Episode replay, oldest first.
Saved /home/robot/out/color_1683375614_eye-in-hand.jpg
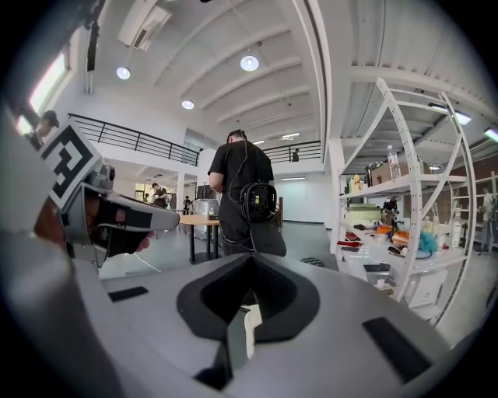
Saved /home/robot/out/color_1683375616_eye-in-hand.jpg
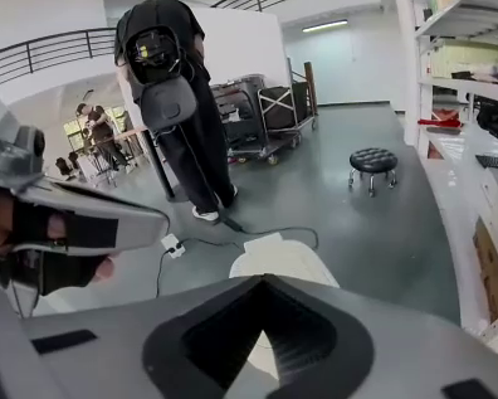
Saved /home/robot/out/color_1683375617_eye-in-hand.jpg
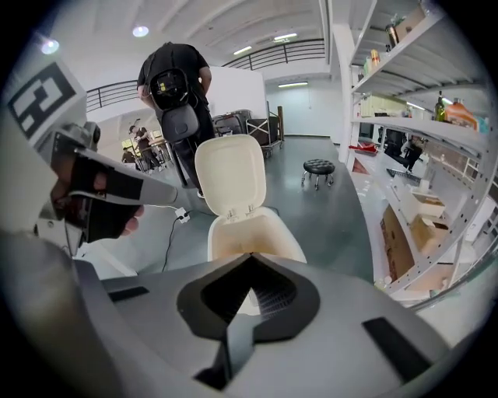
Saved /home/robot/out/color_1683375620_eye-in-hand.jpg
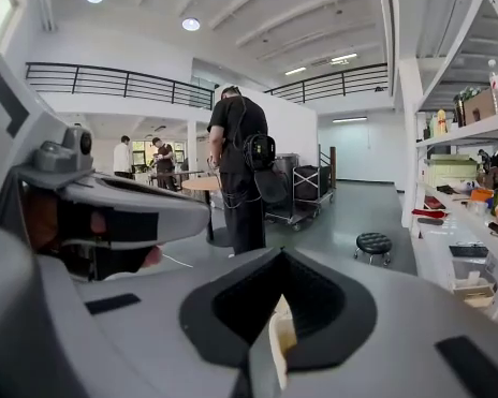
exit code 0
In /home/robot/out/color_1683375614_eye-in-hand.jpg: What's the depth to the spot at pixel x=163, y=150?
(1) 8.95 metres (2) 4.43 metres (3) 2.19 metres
(2)
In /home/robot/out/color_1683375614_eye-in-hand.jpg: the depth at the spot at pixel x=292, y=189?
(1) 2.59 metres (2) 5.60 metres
(2)
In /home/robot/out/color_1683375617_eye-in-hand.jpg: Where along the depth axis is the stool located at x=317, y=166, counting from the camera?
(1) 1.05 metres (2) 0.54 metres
(1)
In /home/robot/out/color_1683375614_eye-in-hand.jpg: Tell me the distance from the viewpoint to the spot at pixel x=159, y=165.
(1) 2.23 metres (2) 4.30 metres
(2)
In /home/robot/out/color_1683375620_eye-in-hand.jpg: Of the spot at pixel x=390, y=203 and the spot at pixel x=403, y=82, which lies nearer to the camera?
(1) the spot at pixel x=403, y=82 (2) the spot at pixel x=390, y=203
(1)
